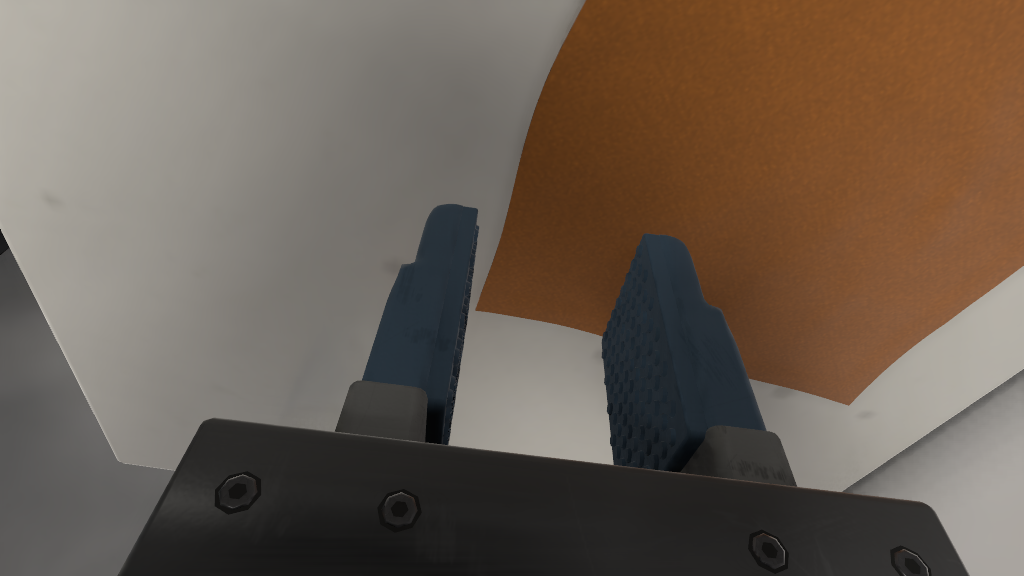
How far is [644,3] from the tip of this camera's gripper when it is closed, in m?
0.11

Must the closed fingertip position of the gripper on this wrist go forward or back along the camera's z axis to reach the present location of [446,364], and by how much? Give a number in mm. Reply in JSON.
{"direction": "back", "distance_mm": 47}

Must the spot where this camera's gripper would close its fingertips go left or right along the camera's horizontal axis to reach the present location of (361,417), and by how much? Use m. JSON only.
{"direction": "left", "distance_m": 0.029}

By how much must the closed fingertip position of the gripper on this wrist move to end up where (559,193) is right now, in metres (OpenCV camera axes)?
(0.012, -0.039, 0.100)

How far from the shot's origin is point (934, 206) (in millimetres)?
229

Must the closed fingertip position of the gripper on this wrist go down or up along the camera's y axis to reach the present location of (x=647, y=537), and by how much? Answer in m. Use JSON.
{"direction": "down", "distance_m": 0.031}

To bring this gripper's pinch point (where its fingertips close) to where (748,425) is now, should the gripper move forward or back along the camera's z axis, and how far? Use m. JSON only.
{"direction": "back", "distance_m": 0.048}

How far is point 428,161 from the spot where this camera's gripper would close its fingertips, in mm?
115

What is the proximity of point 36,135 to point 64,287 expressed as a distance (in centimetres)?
9.6

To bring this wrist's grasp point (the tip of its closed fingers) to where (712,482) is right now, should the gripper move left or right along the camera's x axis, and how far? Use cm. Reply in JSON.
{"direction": "right", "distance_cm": 1.7}

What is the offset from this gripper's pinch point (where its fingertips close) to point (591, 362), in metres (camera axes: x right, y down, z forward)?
(0.038, 0.045, 0.180)

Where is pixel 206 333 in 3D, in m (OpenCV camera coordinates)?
(-0.175, 0.026, 0.304)

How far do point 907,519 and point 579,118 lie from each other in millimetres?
171

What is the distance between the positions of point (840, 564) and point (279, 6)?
0.705 ft

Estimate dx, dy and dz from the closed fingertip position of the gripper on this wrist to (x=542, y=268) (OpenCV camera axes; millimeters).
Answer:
(7, -8, 130)

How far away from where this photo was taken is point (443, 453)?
0.215ft

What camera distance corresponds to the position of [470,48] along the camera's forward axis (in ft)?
0.63

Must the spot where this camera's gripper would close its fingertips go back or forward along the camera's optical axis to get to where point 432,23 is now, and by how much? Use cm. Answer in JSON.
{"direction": "forward", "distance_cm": 5.6}

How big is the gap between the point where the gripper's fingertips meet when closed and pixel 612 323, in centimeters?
2.1

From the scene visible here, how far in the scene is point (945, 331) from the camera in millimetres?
284
